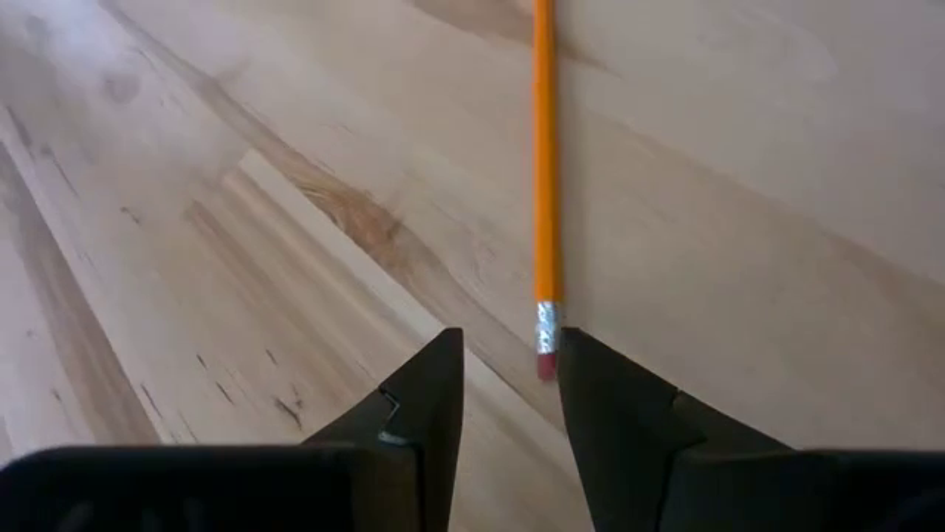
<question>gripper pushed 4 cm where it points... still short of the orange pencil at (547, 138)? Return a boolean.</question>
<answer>true</answer>
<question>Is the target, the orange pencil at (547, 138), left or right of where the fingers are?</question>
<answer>right</answer>
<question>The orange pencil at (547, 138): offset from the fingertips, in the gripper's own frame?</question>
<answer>right: 1.3 cm / up: 4.3 cm / forward: 6.4 cm</answer>
